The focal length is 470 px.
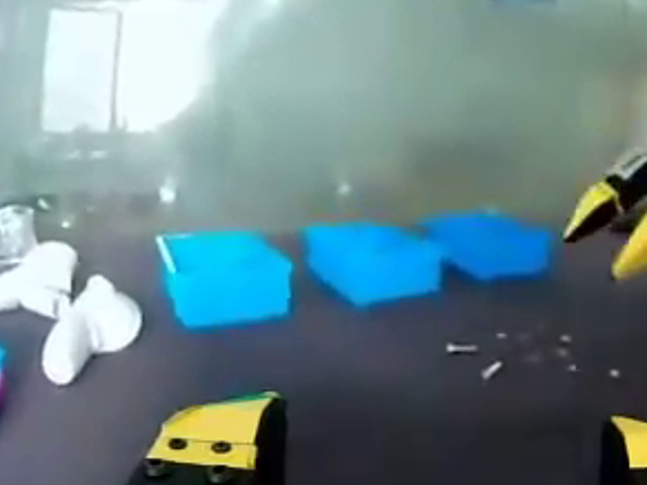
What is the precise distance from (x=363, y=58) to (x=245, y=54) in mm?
213

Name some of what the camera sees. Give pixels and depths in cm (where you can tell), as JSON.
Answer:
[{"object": "hardware", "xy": [501, 337], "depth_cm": 40.1}, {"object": "glass mug", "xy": [1, 236]}]

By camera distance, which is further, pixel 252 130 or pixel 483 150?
pixel 483 150

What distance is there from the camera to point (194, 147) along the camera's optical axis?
2.414 ft

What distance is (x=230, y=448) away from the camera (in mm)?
90

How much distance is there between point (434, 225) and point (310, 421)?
432 millimetres

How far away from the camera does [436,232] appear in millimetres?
658

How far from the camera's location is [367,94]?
0.811 m

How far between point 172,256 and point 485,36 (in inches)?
29.22

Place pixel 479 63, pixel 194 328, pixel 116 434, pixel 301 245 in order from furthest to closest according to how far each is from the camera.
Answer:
pixel 479 63 → pixel 301 245 → pixel 194 328 → pixel 116 434

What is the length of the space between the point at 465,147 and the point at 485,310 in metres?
0.531

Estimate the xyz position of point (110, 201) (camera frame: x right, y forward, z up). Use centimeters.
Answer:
(-35.2, 70.9, 5.9)

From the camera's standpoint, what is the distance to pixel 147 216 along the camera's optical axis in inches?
29.02

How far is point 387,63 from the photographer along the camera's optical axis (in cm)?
80.8

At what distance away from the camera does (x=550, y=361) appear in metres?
0.345

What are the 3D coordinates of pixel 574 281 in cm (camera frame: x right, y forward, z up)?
(31.6, 53.6, -5.4)

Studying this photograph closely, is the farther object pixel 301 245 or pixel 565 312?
pixel 301 245

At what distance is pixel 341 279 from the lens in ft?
1.675
